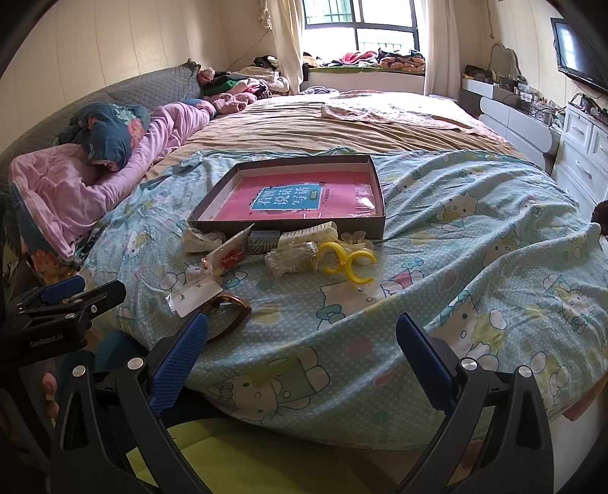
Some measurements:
### Pixel [167, 403] further away than pixel [429, 271]? Return a boolean.
False

### Which is at less depth: pixel [340, 287] or pixel [111, 292]?
pixel [111, 292]

### Which sits closer to the camera, pixel [149, 234] or pixel [401, 240], in this frame?
pixel [401, 240]

### So how far away from us is pixel [328, 97] in this picture (mm)?
1280

